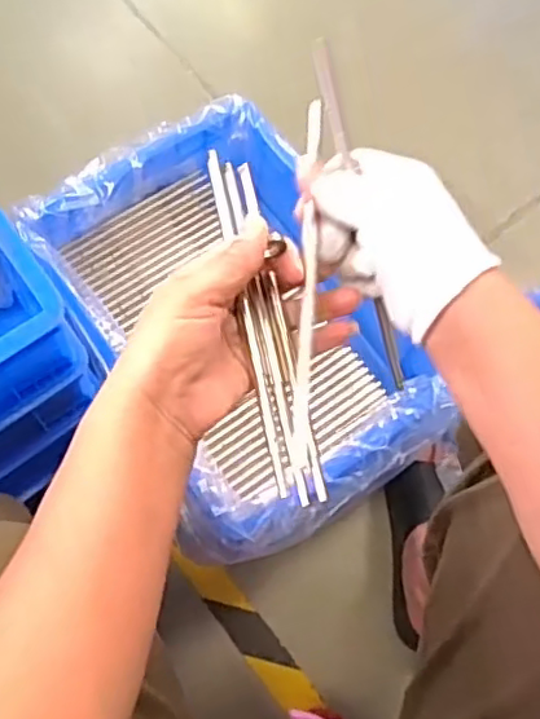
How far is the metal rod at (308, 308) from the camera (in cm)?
40.6
